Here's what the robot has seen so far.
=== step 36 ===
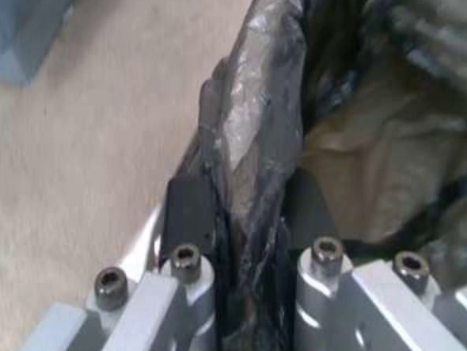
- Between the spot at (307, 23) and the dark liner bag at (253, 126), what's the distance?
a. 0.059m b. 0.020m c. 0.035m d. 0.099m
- a
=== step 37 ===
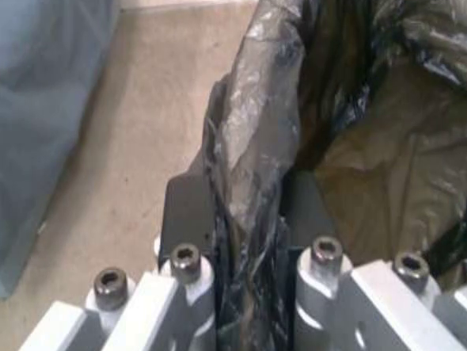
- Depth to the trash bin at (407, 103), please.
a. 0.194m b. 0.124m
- a
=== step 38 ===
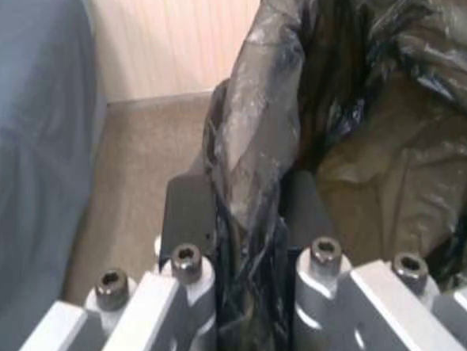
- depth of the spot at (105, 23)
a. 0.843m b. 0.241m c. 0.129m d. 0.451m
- a
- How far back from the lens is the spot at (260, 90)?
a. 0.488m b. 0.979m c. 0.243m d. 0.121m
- d
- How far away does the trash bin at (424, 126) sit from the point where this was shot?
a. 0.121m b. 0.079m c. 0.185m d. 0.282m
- c
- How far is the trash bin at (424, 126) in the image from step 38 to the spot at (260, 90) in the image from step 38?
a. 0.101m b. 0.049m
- a
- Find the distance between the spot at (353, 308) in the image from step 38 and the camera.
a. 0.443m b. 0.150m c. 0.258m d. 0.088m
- d
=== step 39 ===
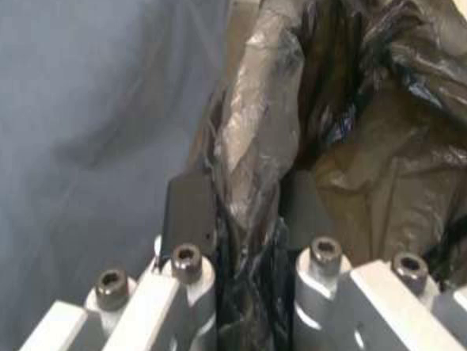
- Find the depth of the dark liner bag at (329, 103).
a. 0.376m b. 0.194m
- b
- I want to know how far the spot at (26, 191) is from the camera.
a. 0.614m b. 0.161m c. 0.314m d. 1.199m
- c
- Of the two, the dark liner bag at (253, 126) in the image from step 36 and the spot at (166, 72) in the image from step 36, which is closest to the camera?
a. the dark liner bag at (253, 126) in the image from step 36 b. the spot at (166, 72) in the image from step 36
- a
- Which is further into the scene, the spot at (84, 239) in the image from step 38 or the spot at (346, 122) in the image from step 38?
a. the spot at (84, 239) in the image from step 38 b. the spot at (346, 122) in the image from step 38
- a
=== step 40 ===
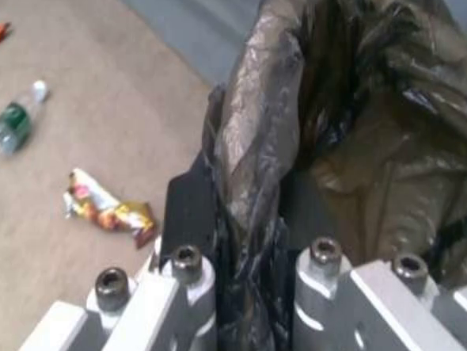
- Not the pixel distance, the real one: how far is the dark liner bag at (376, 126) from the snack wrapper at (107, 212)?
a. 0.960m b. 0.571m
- b
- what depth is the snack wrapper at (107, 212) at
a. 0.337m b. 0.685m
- b
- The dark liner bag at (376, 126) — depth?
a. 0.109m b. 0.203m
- b
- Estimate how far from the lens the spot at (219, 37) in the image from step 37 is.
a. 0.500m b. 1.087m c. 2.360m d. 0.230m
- b
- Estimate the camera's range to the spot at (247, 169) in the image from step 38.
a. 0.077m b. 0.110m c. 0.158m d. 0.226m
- b
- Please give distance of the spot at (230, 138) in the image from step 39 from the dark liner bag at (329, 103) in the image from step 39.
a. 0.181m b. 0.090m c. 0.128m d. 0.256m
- b
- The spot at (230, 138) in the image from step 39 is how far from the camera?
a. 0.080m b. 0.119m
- b
